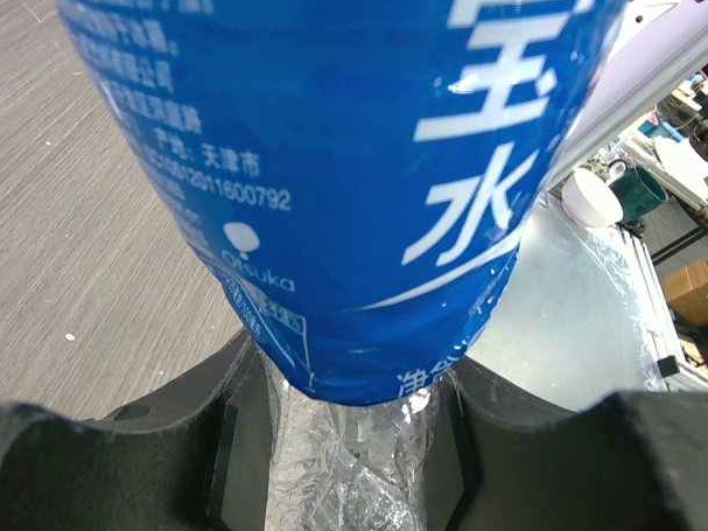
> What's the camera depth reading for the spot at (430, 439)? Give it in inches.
approximately 4.1 inches
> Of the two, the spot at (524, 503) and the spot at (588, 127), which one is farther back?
the spot at (588, 127)
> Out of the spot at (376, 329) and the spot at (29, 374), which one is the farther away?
the spot at (29, 374)
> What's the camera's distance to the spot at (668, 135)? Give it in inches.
approximately 52.8 inches
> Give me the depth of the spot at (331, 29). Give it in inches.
approximately 1.5 inches
